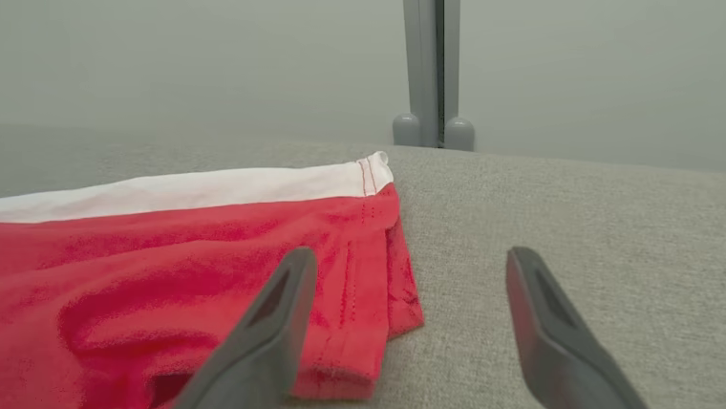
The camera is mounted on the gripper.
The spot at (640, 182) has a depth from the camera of 25 cm.
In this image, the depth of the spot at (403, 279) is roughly 19 cm.
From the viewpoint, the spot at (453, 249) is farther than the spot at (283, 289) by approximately 12 cm.
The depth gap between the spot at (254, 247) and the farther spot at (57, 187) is 11 cm.
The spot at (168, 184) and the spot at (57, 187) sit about 10 cm from each other.
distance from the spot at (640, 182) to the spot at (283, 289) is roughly 24 cm
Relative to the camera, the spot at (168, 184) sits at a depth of 26 cm.
